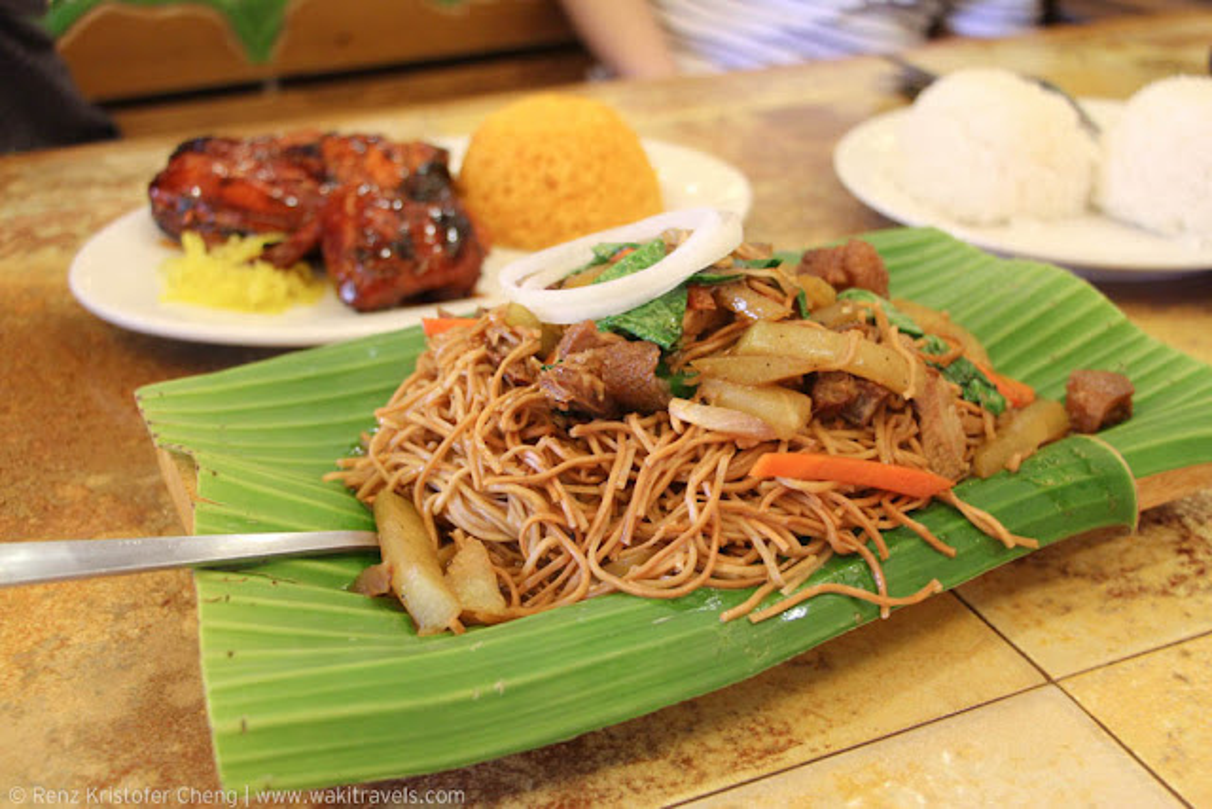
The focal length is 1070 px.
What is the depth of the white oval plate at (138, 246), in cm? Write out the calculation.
Edge pixels: (72, 298), (752, 207)
Actual size ≈ 25.9 cm
Size in the image = √((752 − 72)² + (298 − 207)²) = 686 px
Distance from the camera = focal length × actual size / size in the image = 1070 × 25.9 / 686 = 40.4 cm
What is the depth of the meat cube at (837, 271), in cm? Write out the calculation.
Edge pixels: (798, 264), (889, 276)
Actual size ≈ 2.8 cm
Size in the image = √((889 − 798)² + (276 − 264)²) = 92 px
Distance from the camera = focal length × actual size / size in the image = 1070 × 2.8 / 92 = 32.6 cm
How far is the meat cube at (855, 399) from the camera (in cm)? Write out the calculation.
Edge pixels: (811, 387), (888, 400)
Actual size ≈ 2.1 cm
Size in the image = √((888 − 811)² + (400 − 387)²) = 78 px
Distance from the camera = focal length × actual size / size in the image = 1070 × 2.1 / 78 = 28.8 cm
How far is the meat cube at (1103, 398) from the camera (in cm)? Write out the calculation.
Edge pixels: (1063, 402), (1132, 402)
Actual size ≈ 2.0 cm
Size in the image = 1132 − 1063 = 69 px
Distance from the camera = focal length × actual size / size in the image = 1070 × 2.0 / 69 = 31.0 cm
